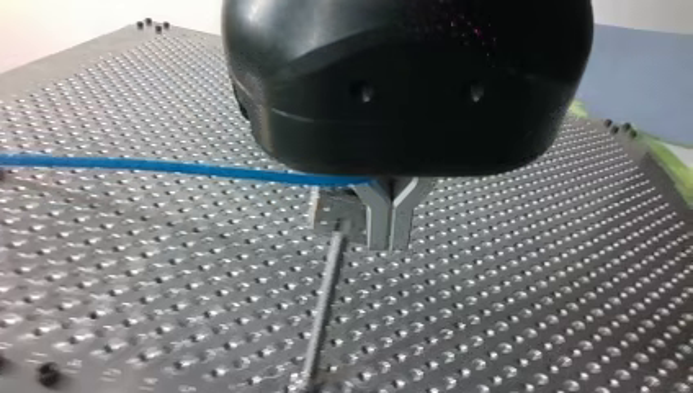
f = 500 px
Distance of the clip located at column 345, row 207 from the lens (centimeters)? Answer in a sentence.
In this image, the depth of the clip located at column 345, row 207 is roughly 21.5 cm.
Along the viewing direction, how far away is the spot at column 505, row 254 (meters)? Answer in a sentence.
The spot at column 505, row 254 has a depth from the camera of 0.428 m.
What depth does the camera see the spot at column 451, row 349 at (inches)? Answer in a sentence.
The spot at column 451, row 349 is at a depth of 12.8 in.
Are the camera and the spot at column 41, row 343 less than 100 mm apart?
No
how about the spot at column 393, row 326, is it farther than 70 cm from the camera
No
